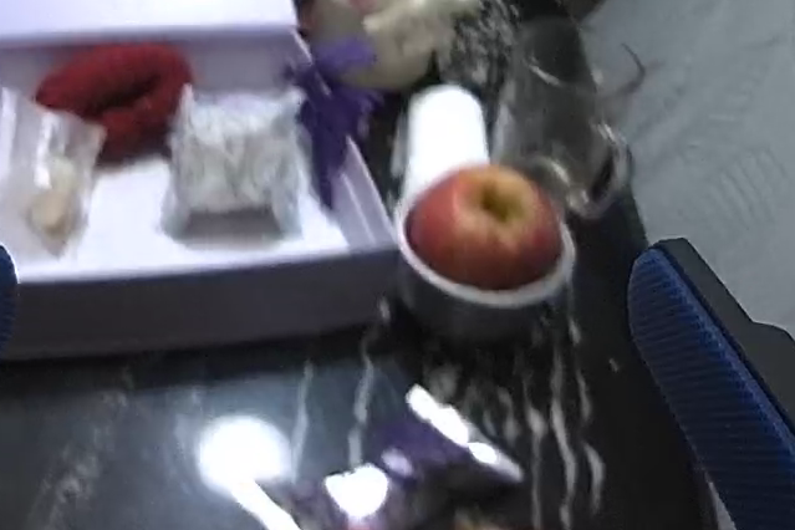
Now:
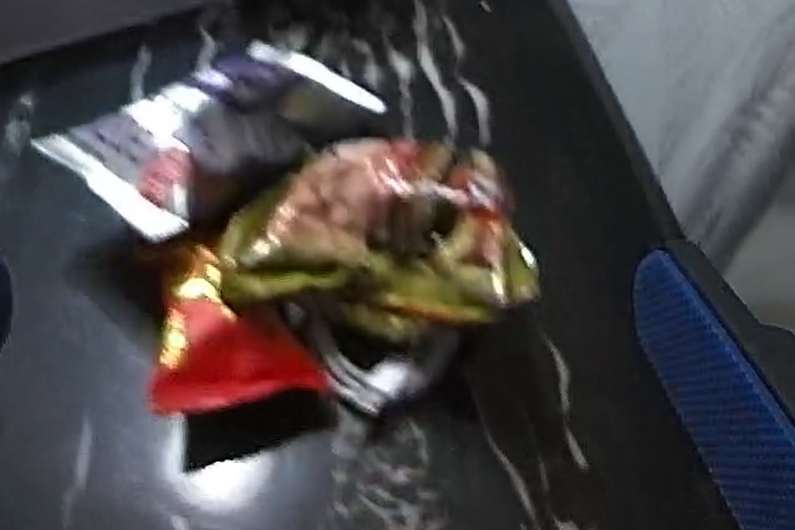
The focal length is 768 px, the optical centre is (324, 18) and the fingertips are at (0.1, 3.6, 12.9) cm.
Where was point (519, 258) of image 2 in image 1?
out of view
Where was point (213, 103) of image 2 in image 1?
[396, 489]
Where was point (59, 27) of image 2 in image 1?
[229, 326]
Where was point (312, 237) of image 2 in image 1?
out of view
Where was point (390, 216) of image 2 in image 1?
out of view
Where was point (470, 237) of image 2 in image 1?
out of view
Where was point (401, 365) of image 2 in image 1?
out of view
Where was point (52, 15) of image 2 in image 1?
[225, 316]
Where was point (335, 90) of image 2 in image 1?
[488, 462]
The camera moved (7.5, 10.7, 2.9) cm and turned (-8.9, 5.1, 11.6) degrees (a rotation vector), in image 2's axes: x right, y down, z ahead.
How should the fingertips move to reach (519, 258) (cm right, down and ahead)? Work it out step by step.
Same point in image 1: out of view, so can't triangulate
Depth by eye: about 20.2 cm
Right of the camera: about 5.4 cm
Down from the camera: about 6.7 cm
Offset = (right, down, depth) - fingertips = (5.4, 6.7, 20.2) - (0.1, 3.6, 12.9) = (5.3, 3.1, 7.3) cm
Between the fingers? no
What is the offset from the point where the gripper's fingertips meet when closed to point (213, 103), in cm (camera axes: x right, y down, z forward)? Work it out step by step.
Same point in image 1: (396, 489)
Lens distortion: too large to triangulate
Depth by eye: about 26.0 cm
Right of the camera = (x - centre x) * depth / focal length = (213 - 324) * 26.0 / 768 = -3.8 cm
Down from the camera = (y - centre y) * depth / focal length = (103 - 18) * 26.0 / 768 = 2.9 cm
Offset = (right, down, depth) - fingertips = (-3.8, 2.9, 26.0) - (0.1, 3.6, 12.9) = (-3.9, -0.7, 13.1) cm
Between the fingers? no
